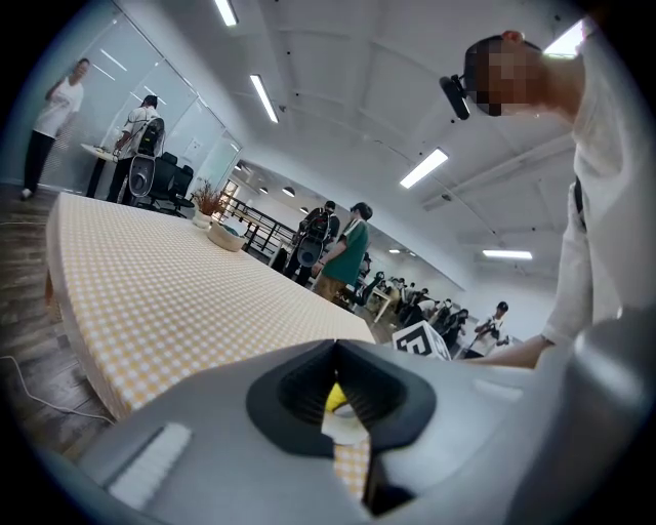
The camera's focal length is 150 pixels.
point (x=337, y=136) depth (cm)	327.1
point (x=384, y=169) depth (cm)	355.8
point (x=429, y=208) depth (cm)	355.8
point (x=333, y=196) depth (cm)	372.3
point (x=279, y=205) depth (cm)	547.7
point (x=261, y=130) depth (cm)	350.2
